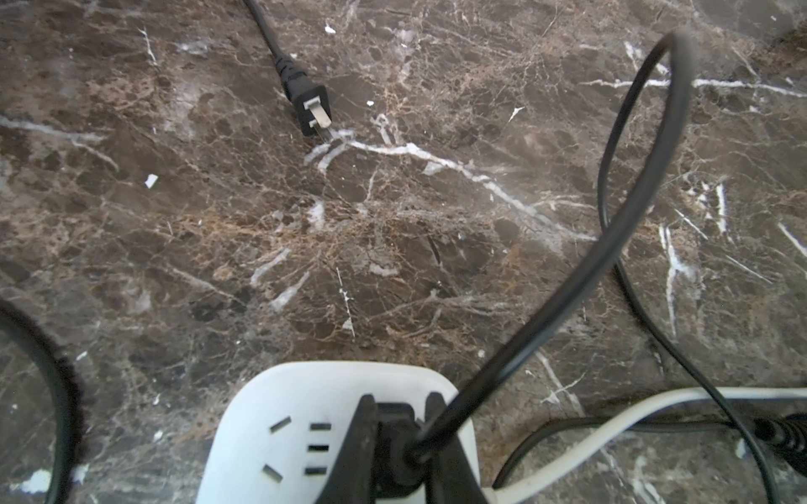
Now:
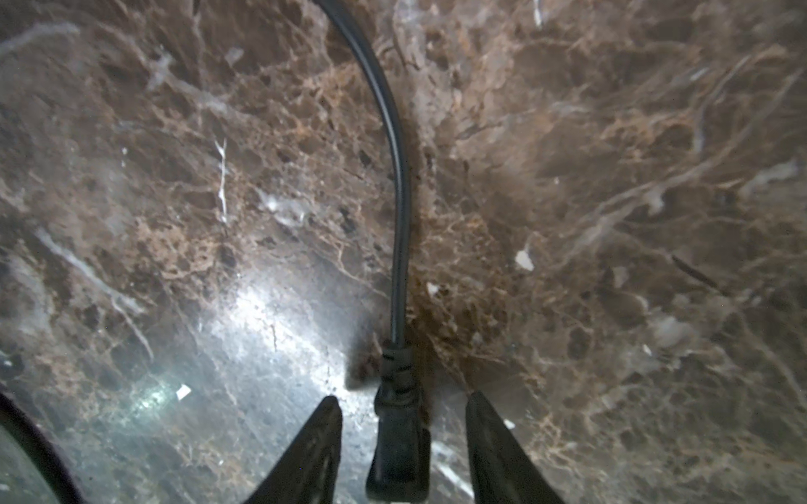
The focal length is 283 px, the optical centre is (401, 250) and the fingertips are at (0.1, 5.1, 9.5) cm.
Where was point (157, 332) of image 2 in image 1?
[119, 147]
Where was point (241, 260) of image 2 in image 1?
[173, 80]
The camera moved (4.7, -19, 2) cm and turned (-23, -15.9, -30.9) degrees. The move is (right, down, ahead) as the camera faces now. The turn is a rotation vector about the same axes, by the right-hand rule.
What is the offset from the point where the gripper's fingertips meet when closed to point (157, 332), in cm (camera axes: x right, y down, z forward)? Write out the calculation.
Same point in image 1: (119, 147)
Lens distortion: small
Corrected for the turn = (119, 147) rotated by (23, 15.9, 30.9) degrees = (303, -113)
Parallax in y = -113 − 332 = -445 px
Pixels from centre = -113 − 250 = -363 px
Depth = (focal length × move down − pixels from centre × move ahead) ÷ parallax = (283 × (-19) − (-363) × 2) ÷ (-445) = (-5377 − (-726)) ÷ (-445) = -4651 ÷ (-445) = 10.5 cm
Right of the camera ≈ -9.1 cm
Down from the camera ≈ 2.8 cm
Offset = (right, down, depth) − fingertips = (-9.1, 2.8, 10.5) − (0.1, 5.1, 9.5) = (-9.2, -2.3, 1.0) cm
Between the fingers? no
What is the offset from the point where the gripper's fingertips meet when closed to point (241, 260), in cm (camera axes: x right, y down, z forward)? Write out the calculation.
Same point in image 1: (173, 80)
Lens distortion: small
Corrected for the turn = (173, 80) rotated by (23, 15.9, 30.9) degrees = (385, -209)
Parallax in y = -209 − 260 = -469 px
Pixels from centre = -209 − 250 = -459 px
Depth = (focal length × move down − pixels from centre × move ahead) ÷ parallax = (283 × (-19) − (-459) × 2) ÷ (-469) = (-5377 − (-918)) ÷ (-469) = -4459 ÷ (-469) = 9.5 cm
Right of the camera = (x − centre x) × depth ÷ focal length = (241 − 401) × 9.5 ÷ 283 = -5.4 cm
Down from the camera = (y − centre y) × depth ÷ focal length = (260 − 250) × 9.5 ÷ 283 = 0.3 cm
Offset = (right, down, depth) − fingertips = (-5.4, 0.3, 9.5) − (0.1, 5.1, 9.5) = (-5.5, -4.8, 0.0) cm
Between the fingers? no
